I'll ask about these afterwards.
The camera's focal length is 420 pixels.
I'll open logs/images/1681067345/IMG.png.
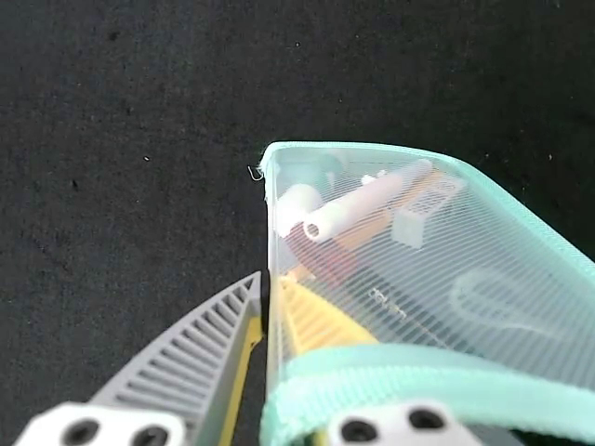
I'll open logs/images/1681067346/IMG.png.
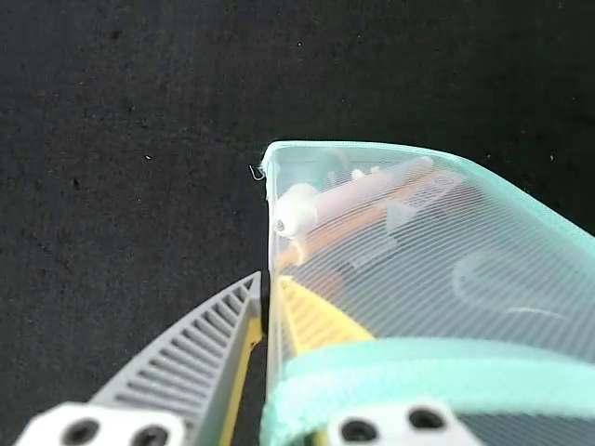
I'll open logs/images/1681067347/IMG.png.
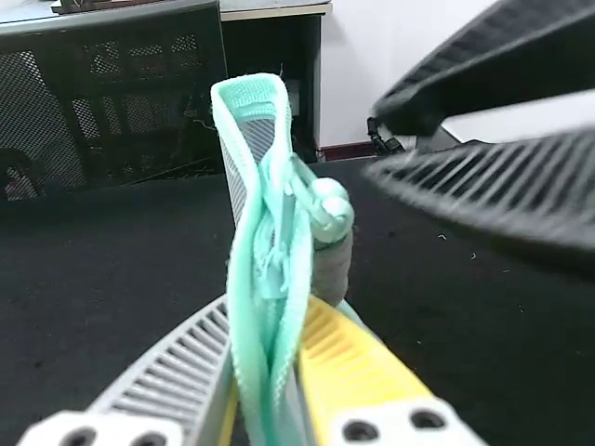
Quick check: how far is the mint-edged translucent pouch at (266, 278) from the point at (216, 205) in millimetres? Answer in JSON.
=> {"result_mm": 348}
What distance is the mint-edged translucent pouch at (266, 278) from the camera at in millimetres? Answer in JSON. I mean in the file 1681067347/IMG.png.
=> {"result_mm": 104}
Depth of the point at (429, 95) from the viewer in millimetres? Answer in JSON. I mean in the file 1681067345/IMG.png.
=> {"result_mm": 232}
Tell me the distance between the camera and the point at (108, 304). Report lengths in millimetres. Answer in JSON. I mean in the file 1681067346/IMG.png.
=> {"result_mm": 250}
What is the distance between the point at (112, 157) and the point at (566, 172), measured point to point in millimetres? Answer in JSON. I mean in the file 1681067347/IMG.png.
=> {"result_mm": 607}
